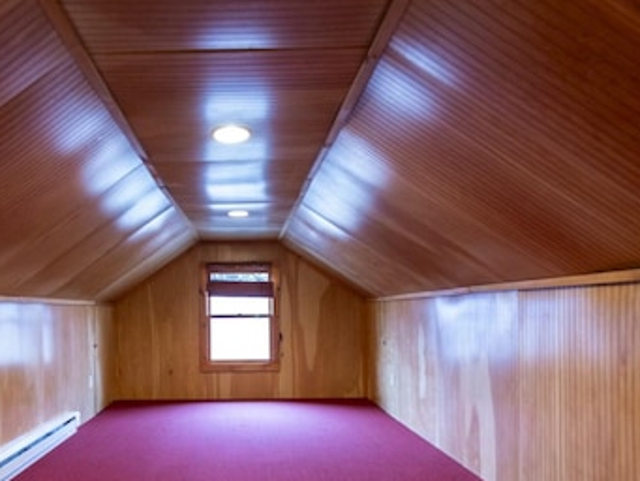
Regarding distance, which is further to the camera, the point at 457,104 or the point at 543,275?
the point at 543,275

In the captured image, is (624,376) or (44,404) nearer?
(624,376)

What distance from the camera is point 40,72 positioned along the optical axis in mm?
2006

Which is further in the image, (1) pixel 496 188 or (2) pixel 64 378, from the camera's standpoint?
(2) pixel 64 378

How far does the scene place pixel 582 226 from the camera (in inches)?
101

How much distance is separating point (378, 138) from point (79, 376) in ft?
14.2

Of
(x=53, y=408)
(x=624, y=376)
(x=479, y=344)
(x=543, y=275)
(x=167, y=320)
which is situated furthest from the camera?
(x=167, y=320)

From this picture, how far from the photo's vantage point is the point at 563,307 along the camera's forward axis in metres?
3.15

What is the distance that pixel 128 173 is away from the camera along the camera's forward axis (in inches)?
139

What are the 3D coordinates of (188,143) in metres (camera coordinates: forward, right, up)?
(3.22, -0.72, 0.52)

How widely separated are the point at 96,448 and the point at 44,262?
70.3 inches

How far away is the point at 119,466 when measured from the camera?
4130mm

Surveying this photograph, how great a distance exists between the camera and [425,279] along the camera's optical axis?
16.1ft

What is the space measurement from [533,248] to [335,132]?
110 centimetres

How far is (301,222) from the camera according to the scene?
5.77 metres

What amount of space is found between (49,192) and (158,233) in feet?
8.29

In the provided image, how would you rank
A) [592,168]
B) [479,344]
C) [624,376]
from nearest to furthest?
[592,168]
[624,376]
[479,344]

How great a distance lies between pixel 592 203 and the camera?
92.6 inches

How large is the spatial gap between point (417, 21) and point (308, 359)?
5968mm

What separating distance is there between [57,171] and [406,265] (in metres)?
2.87

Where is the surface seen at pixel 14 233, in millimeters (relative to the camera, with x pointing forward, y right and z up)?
(3103, -1693, 44)

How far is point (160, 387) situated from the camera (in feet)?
23.7

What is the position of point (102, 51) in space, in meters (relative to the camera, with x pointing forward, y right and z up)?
(2.08, -0.77, 0.66)
